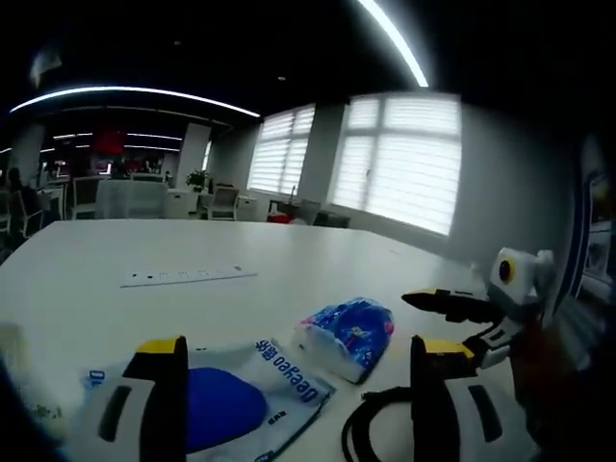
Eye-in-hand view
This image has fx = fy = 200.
Distance of pixel (398, 277) from the lens?
a: 306mm b: 872mm c: 615mm d: 434mm
c
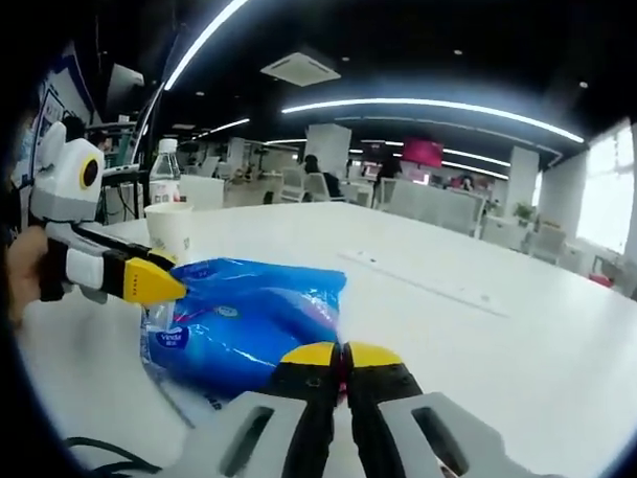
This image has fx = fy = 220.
Distance of pixel (431, 219) from the lens?
a: 1908mm b: 1071mm
b
